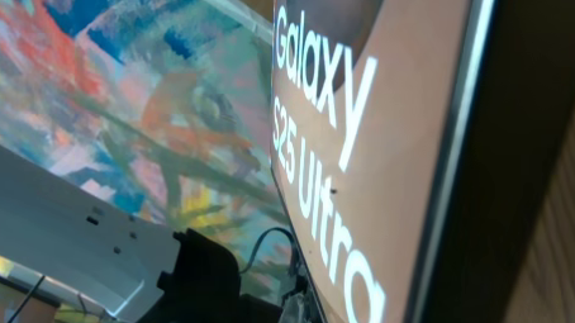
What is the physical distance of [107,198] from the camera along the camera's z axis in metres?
1.232

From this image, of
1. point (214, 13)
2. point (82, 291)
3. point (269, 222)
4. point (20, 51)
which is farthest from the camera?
point (269, 222)

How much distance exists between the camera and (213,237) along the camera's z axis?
4.187 ft

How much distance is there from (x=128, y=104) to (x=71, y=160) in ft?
0.990

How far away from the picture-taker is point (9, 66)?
95.1 centimetres

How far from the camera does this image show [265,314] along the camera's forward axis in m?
0.365

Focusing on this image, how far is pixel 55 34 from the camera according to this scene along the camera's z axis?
87.5 cm

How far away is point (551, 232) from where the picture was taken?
0.784 feet

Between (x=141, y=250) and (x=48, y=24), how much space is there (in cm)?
73.7

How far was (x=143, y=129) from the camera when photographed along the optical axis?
1.016m

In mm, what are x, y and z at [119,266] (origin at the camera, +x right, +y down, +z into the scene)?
(-121, 77, 303)

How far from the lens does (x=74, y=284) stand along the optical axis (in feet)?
0.945

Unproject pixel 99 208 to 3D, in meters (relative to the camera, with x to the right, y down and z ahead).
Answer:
(-0.144, 0.036, 0.324)

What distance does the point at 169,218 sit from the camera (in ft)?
4.092

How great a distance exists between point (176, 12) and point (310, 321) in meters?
0.802

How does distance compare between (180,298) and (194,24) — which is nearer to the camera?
(180,298)

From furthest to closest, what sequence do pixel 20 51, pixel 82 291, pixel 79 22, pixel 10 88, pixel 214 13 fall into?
pixel 10 88
pixel 20 51
pixel 79 22
pixel 214 13
pixel 82 291

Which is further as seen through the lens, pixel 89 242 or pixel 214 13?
pixel 214 13

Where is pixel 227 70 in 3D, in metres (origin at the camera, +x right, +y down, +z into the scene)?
(-0.120, -0.186, 0.858)

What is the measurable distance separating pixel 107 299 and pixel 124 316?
17 mm

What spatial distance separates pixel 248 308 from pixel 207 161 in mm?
729

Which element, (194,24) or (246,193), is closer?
(194,24)

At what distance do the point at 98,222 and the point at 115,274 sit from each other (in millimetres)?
42
